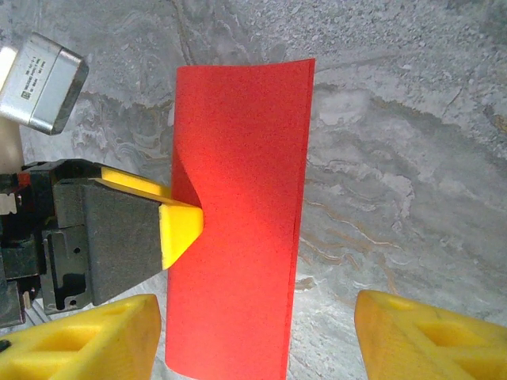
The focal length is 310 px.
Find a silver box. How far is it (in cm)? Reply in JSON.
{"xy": [40, 77], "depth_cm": 14.5}
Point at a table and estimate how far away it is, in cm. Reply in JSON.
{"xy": [412, 142], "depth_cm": 12.4}
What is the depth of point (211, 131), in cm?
18.6
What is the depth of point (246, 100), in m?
0.17
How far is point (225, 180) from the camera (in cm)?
18.2
